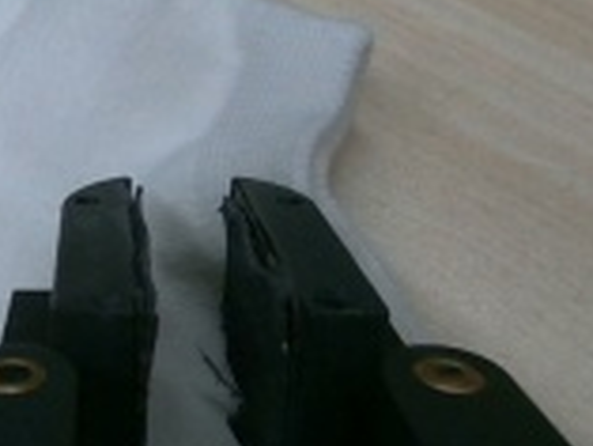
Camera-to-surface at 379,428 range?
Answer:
About 7.4 cm
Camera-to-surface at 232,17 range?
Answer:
About 11.9 cm
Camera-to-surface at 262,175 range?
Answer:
About 10.7 cm
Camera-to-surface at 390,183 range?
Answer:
About 13.0 cm
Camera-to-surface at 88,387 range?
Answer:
About 7.2 cm
